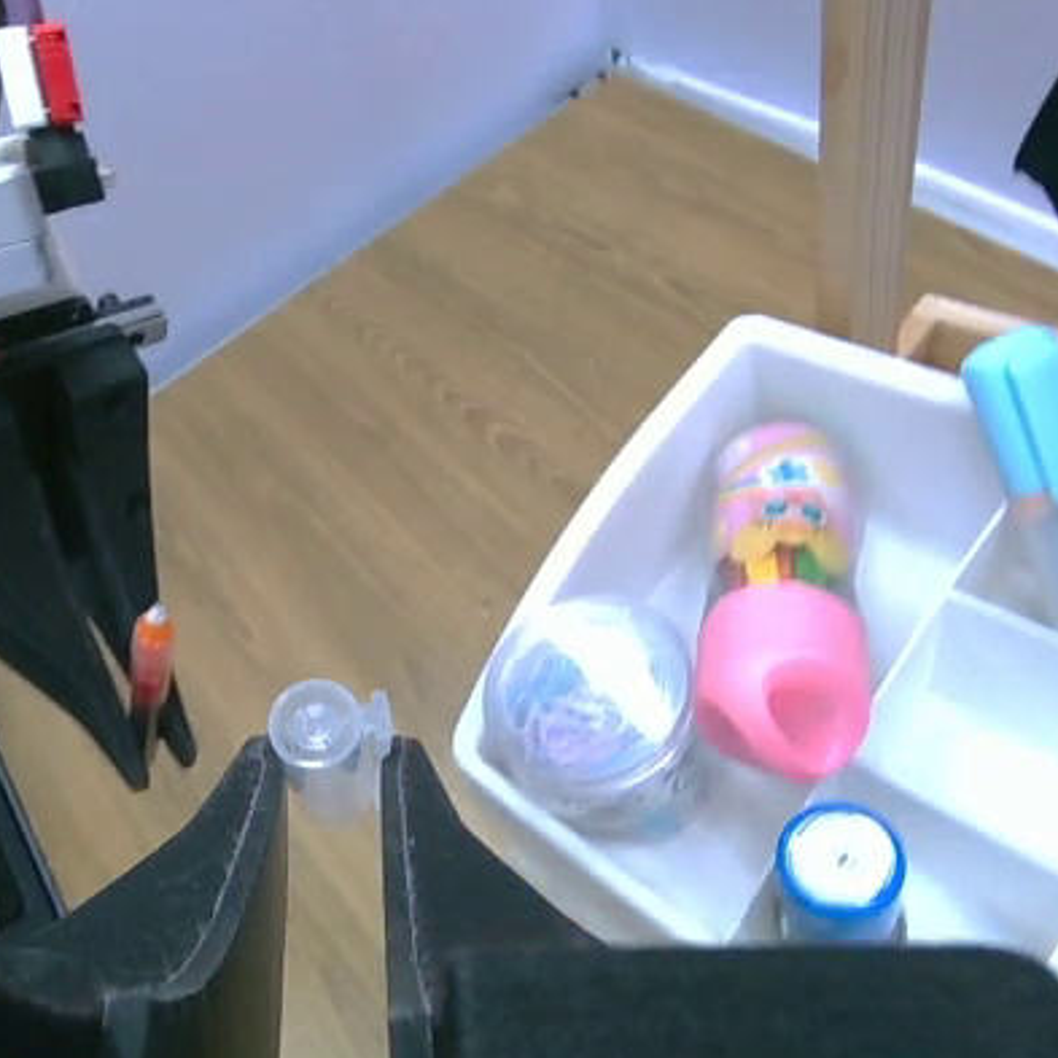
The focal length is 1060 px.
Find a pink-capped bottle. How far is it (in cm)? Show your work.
Location: (784, 658)
Edge pixels: (709, 601), (854, 601)
Size in the image = 854 - 709 = 145 px
Real size: about 3.6 cm
Distance = focal length * real size / size in the image = 1060 * 3.6 / 145 = 26.3 cm
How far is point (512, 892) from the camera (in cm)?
9.0
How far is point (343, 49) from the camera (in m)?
0.813
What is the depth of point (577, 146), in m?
0.851
